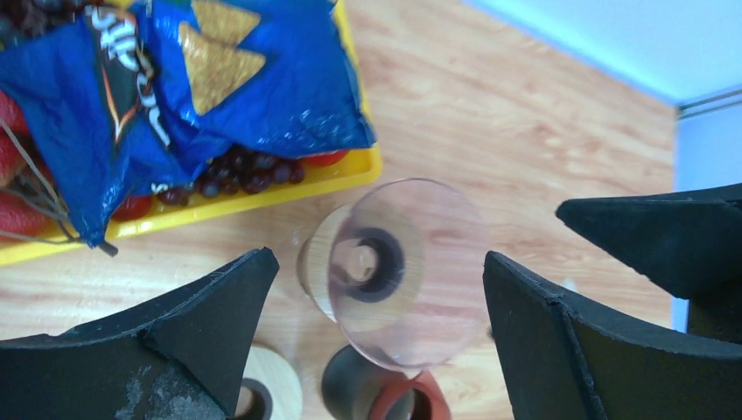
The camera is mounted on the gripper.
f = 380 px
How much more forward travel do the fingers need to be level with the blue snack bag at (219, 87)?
179 millimeters
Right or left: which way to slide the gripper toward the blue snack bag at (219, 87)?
left
